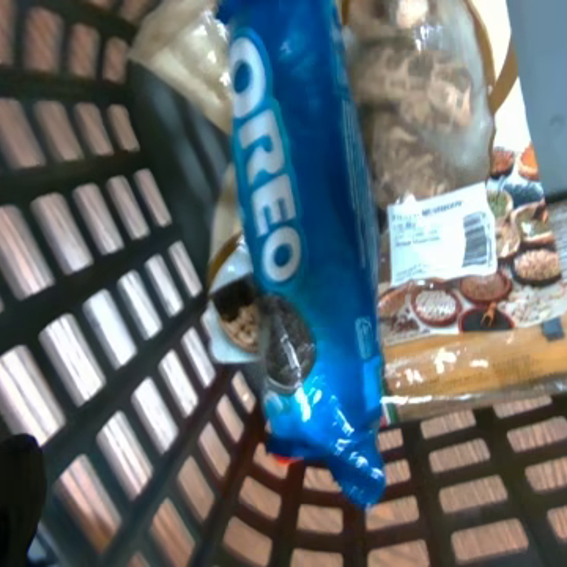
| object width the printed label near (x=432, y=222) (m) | 0.045 |
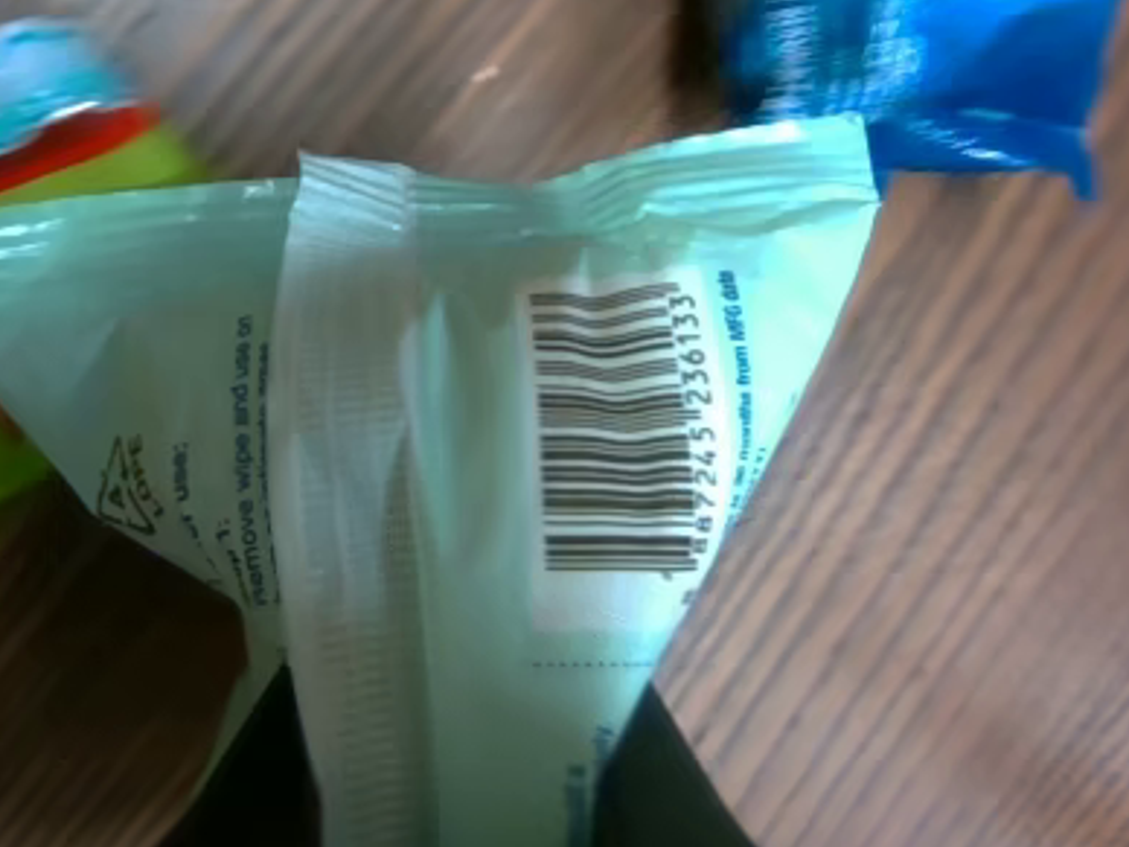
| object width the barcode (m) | 0.012 |
